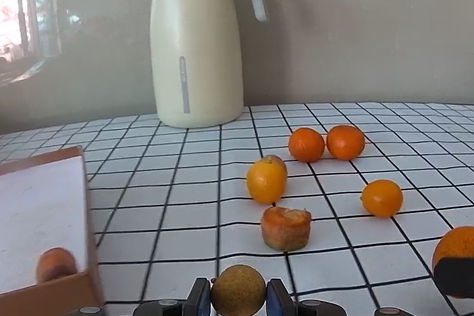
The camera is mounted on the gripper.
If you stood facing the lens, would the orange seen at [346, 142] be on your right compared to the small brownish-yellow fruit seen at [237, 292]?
no
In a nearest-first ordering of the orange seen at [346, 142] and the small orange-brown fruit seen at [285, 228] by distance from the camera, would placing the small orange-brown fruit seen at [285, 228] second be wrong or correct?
wrong
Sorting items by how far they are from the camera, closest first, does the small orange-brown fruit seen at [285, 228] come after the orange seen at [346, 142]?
no
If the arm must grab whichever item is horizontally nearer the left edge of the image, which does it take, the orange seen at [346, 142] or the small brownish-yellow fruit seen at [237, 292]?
the small brownish-yellow fruit
